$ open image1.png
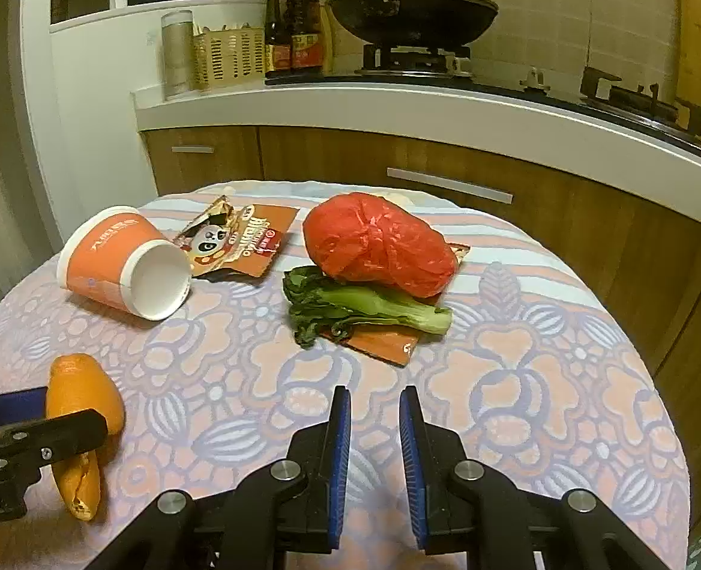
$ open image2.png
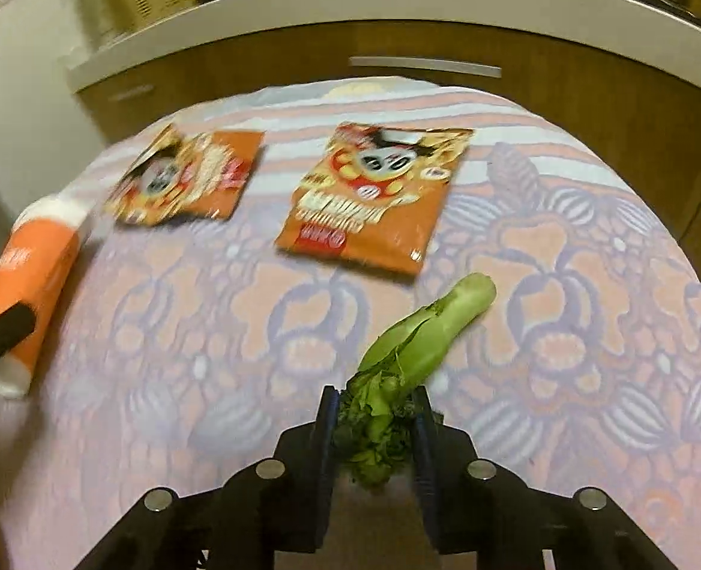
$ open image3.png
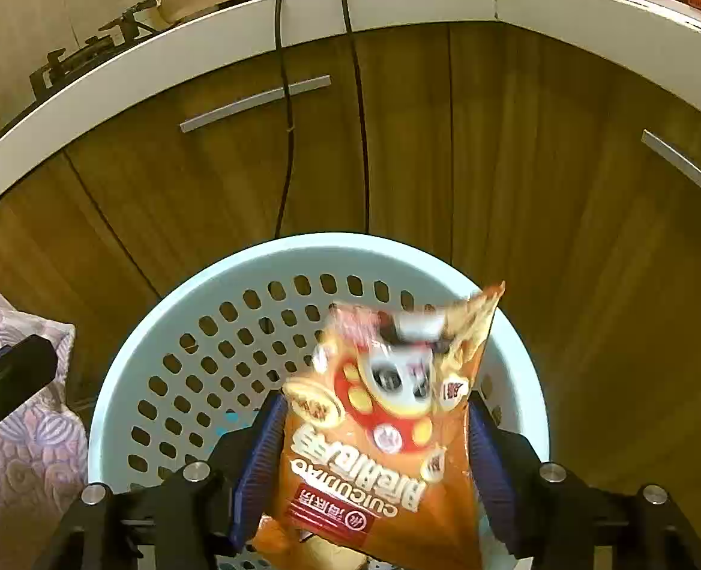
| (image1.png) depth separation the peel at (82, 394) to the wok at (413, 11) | 31 centimetres |
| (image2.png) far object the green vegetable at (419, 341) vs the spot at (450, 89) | The spot at (450, 89) |
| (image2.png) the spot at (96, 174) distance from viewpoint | 29 centimetres |
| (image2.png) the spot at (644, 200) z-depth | 28 centimetres |
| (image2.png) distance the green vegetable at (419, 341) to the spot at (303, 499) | 7 centimetres |
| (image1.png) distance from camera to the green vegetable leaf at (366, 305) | 20 centimetres |
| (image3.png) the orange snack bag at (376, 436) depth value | 10 centimetres |
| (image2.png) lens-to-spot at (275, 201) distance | 21 centimetres |
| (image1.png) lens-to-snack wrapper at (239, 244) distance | 28 centimetres |
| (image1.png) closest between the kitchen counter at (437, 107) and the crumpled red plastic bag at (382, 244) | The crumpled red plastic bag |
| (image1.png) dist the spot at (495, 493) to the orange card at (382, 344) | 14 centimetres |
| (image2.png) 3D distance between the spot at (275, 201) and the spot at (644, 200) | 35 centimetres |
